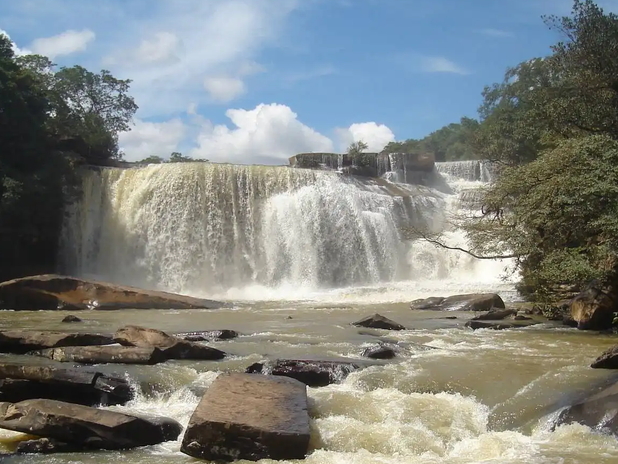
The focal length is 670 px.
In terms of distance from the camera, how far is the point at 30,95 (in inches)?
1171

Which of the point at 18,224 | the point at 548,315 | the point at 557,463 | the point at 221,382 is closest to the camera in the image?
the point at 557,463

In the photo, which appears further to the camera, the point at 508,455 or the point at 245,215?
the point at 245,215

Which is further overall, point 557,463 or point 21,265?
point 21,265

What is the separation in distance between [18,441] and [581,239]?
1327cm

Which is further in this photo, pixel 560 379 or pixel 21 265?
pixel 21 265

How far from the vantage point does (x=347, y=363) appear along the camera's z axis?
32.4 ft

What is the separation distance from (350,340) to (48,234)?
19.8 metres

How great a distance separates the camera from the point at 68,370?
899 centimetres

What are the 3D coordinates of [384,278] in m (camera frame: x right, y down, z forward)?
(3.23, 1.98, 28.78)

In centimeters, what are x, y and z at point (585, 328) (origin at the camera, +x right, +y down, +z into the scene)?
(605, 211, 1461)

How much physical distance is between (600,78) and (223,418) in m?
16.9

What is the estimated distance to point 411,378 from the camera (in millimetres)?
9399

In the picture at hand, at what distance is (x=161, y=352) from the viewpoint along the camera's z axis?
10.5m

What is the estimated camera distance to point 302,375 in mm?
9499

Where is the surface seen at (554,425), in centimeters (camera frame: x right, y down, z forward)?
(283, 222, 769)

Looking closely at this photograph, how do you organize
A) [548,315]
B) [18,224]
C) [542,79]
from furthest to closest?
[542,79], [18,224], [548,315]

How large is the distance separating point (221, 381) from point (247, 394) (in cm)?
54

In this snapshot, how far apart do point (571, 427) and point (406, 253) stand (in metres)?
22.1

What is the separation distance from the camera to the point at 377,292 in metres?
25.2

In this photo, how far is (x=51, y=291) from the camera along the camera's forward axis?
810 inches

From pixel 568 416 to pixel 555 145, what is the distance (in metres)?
13.9

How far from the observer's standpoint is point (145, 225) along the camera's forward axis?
28.5 m
